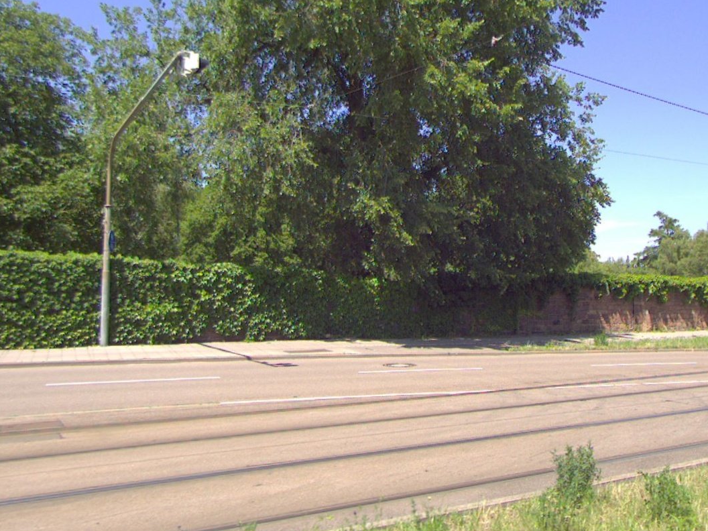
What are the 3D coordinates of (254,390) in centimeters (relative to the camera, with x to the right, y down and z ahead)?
(-155, 189, 1046)

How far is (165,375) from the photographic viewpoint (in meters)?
12.1

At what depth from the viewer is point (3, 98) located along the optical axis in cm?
2542

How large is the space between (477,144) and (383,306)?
6.11m

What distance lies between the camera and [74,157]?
2458cm

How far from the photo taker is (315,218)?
71.8 ft

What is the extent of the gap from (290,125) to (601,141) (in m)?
13.1

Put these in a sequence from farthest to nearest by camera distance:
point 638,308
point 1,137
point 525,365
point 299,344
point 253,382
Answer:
point 638,308 → point 1,137 → point 299,344 → point 525,365 → point 253,382

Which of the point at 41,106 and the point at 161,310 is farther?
the point at 41,106

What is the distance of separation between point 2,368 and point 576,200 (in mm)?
18494

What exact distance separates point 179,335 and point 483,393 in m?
11.8

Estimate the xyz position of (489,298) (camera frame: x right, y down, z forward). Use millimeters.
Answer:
(5244, 1231, 25031)

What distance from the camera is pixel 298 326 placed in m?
21.1

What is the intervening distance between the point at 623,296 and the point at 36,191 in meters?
23.7

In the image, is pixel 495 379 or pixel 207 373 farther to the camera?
pixel 207 373

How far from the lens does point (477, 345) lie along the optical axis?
18.4m

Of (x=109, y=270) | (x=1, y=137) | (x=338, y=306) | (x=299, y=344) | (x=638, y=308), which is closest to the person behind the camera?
(x=299, y=344)

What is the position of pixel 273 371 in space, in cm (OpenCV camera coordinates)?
(-152, 196, 1280)

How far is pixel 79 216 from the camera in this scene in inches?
1018

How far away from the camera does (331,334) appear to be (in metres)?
20.6

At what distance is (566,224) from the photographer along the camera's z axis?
24.5 metres

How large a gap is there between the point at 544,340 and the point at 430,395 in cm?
1050

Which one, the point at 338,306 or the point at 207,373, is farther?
the point at 338,306
